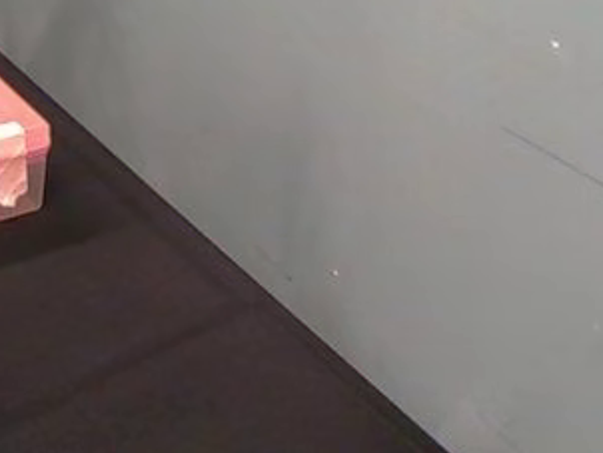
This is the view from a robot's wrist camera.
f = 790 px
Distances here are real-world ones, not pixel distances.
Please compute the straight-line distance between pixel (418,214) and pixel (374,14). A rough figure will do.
0.20 m
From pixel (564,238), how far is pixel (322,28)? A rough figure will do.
0.32 m
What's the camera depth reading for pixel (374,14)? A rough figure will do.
0.75 m
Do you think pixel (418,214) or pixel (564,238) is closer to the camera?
pixel (564,238)
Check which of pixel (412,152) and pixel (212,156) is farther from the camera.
pixel (212,156)
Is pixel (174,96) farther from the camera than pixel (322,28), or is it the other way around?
pixel (174,96)
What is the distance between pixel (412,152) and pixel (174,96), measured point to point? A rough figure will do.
0.37 m
